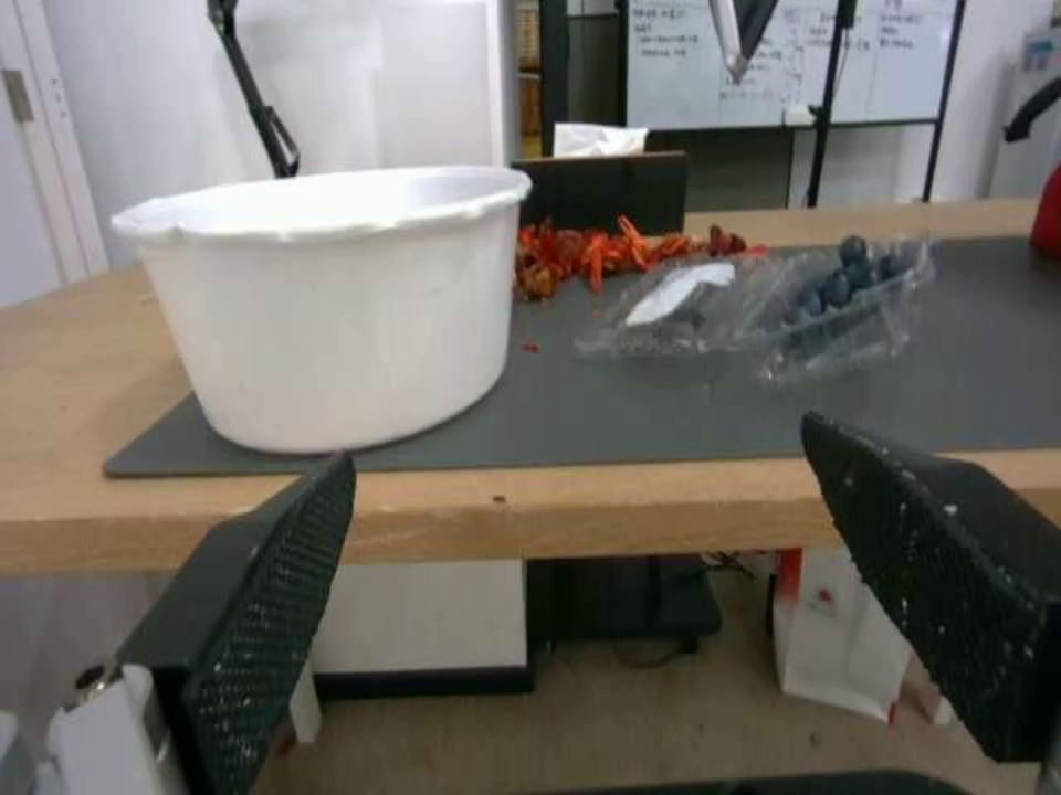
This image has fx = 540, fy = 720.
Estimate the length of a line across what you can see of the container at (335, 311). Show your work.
Real size ~ 17.6 cm
Edge pixels: (170, 329), (511, 293)
Size in the image = sqrt((511 - 170)**2 + (329 - 293)**2) = 343 px
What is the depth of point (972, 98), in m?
2.54
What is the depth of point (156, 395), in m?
0.36
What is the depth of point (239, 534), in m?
0.09
